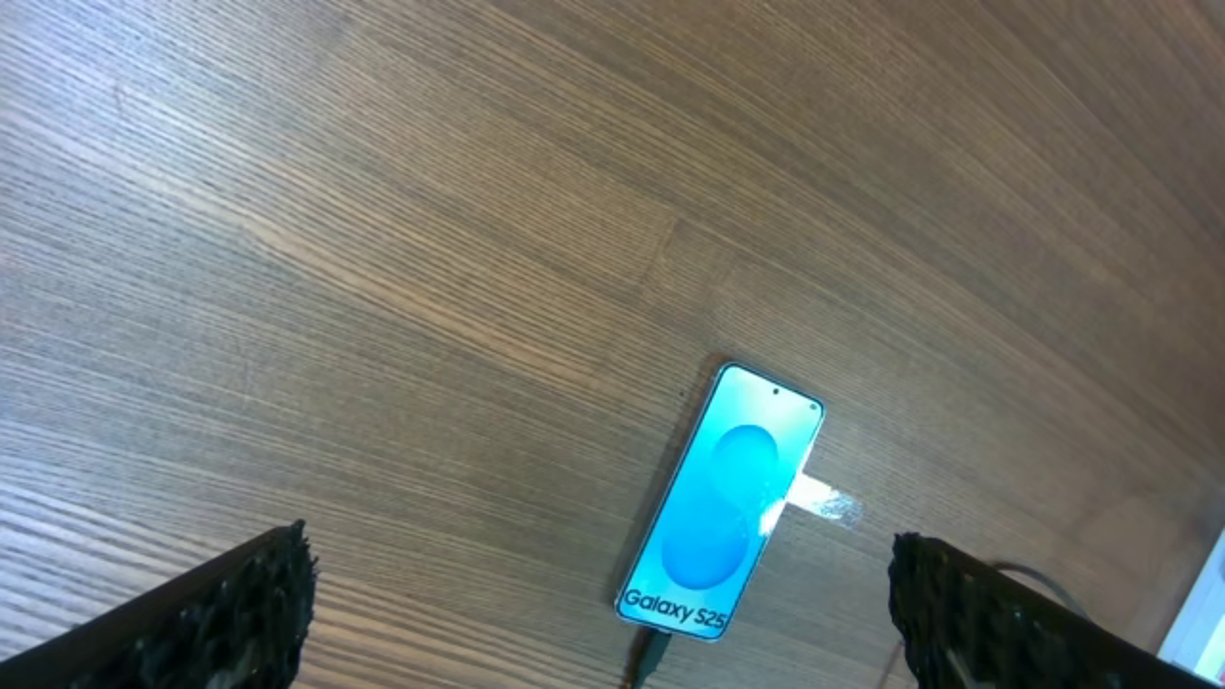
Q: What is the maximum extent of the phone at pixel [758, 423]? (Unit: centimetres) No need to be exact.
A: Approx. 15 centimetres
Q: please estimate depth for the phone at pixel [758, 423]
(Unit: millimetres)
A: Approx. 329 millimetres
